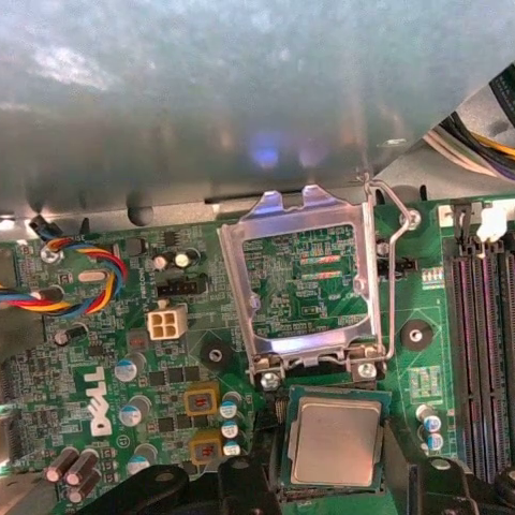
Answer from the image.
Width across the white connector, please. In centimeters, please. Return JSON. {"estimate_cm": 1.4}
what's the real distance the metal load plate seen at (308, 274) to the cpu seen at (335, 444)
In centimeters, please. Return JSON. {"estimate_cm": 6.2}
What distance separates the white connector from the camera (centimeters)? Return JSON. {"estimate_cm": 14.7}
Distance of the metal load plate from the lens (centimeters)? Return JSON. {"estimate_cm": 15.9}
